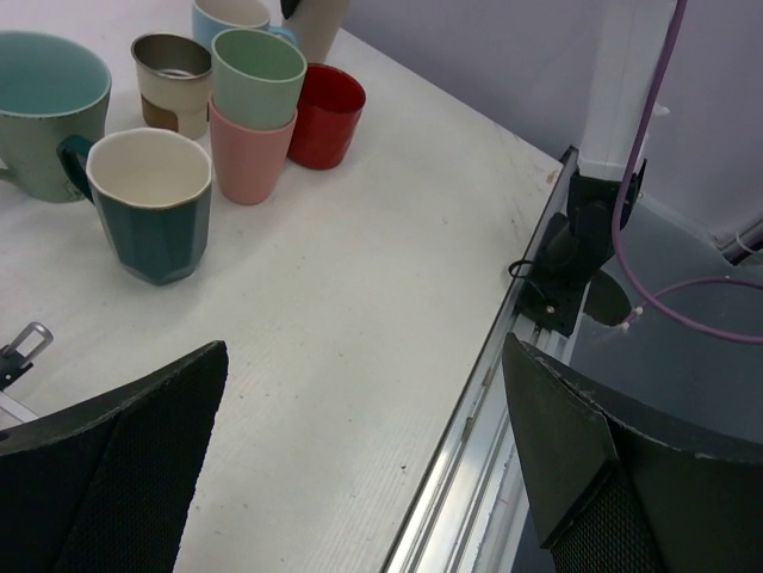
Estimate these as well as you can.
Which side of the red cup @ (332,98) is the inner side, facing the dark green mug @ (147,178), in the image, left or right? Left.
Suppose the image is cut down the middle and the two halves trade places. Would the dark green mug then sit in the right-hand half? Yes.
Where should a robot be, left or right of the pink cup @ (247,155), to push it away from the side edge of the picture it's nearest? Left.
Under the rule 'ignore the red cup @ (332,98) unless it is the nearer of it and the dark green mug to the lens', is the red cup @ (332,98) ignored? Yes.
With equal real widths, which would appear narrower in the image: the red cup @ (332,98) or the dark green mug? The red cup.
